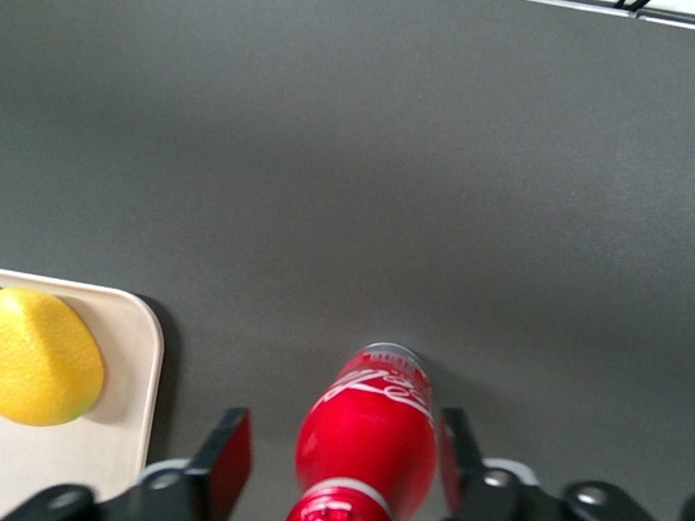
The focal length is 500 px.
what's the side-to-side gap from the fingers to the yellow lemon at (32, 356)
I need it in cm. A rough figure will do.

17 cm left.

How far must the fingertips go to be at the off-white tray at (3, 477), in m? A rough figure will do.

I'd put it at 0.28 m.

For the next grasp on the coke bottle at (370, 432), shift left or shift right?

I'd say right.

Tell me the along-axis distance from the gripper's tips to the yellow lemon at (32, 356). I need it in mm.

About 100 mm along the axis.

